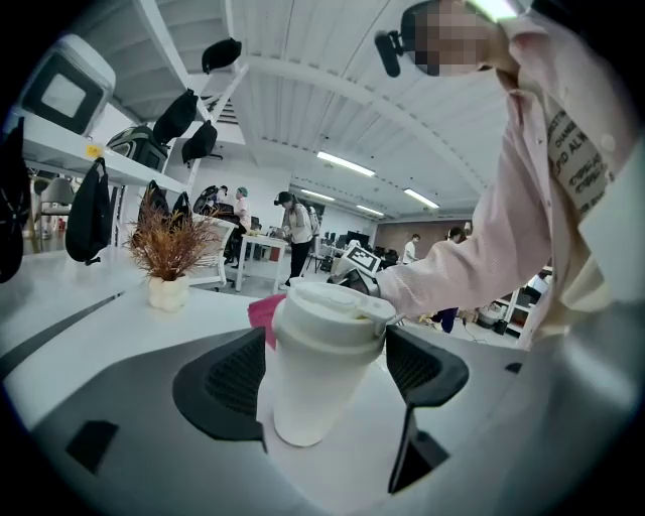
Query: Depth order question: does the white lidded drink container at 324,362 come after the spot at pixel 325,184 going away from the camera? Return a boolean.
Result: false
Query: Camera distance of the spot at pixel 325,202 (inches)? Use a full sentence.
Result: From where the picture was taken, the spot at pixel 325,202 is about 212.6 inches away.
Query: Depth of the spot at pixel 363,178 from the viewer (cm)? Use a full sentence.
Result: Looking through the camera, the spot at pixel 363,178 is about 393.5 centimeters away.
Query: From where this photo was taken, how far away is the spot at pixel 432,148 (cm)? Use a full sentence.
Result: From the viewpoint of this photo, the spot at pixel 432,148 is 174.4 centimeters away.
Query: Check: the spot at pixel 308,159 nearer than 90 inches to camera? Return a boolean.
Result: false
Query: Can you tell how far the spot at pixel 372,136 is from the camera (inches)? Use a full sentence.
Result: From the lens, the spot at pixel 372,136 is about 87.1 inches away.
